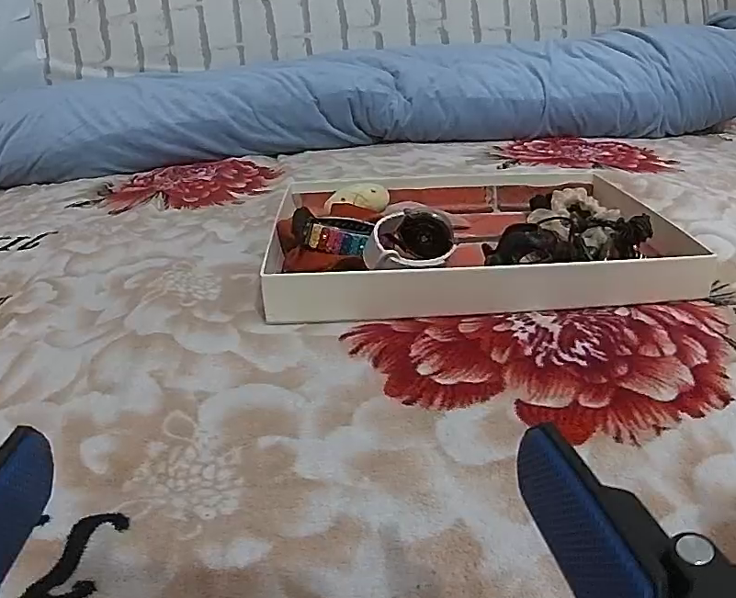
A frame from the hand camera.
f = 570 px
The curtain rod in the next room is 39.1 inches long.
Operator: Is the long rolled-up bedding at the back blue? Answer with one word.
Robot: Yes
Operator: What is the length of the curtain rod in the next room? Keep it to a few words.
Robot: 39.1 inches
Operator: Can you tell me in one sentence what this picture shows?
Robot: A shallow white box holding a white cup and various small items sits on a floral blanket, with a long blue roll of bedding behind it and two gripper jaws in the foreground.
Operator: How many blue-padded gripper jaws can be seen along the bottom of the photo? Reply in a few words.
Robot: Two jaws
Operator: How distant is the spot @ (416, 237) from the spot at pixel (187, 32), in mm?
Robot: approximately 1035 mm
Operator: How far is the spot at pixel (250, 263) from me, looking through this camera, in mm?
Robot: approximately 460 mm
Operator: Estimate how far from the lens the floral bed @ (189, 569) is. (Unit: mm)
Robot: approximately 186 mm
